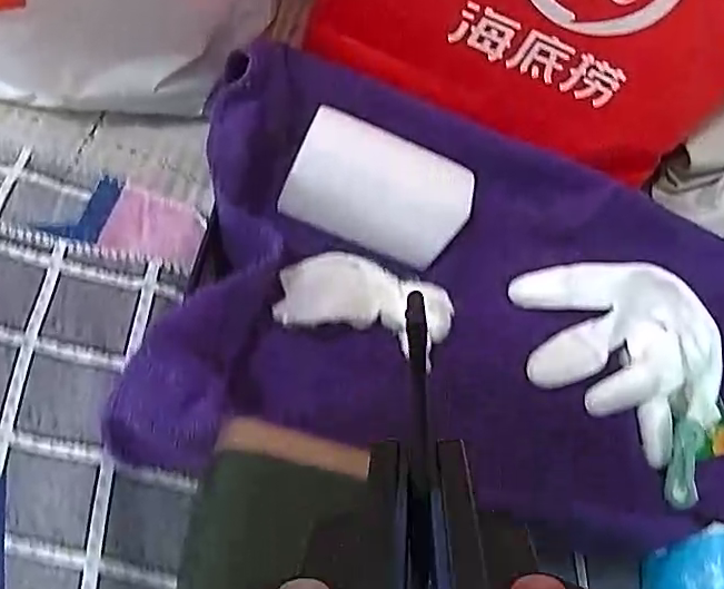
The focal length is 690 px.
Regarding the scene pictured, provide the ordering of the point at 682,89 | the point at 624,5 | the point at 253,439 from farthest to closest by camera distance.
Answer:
the point at 682,89 > the point at 624,5 > the point at 253,439

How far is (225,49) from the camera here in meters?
0.317

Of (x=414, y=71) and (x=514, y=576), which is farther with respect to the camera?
(x=414, y=71)

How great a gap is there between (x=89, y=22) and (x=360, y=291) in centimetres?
16.4

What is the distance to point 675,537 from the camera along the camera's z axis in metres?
0.279

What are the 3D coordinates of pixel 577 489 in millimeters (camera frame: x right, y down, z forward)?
(101, 93, 303)

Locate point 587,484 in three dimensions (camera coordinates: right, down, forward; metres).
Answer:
(0.107, 0.092, 0.307)

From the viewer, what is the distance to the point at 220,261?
27.8cm

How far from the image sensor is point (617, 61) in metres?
0.325

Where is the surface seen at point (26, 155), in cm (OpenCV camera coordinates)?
(-15.6, -6.3, 28.6)

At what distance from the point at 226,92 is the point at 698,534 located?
0.968 feet

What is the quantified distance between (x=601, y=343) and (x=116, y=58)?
26.8 centimetres

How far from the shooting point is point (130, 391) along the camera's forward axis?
8.57 inches

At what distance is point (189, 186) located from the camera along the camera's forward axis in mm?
320

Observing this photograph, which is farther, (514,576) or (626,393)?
(626,393)

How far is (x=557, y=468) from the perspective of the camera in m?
0.306

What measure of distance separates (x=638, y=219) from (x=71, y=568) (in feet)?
1.181

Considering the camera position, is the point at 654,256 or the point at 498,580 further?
the point at 654,256

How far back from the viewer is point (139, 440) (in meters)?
0.227

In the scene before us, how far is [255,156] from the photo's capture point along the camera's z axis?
302 millimetres

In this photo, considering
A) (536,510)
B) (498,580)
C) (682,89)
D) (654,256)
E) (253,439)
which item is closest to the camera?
(498,580)

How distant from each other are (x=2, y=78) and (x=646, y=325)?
13.16 inches

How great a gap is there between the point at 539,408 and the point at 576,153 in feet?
0.508
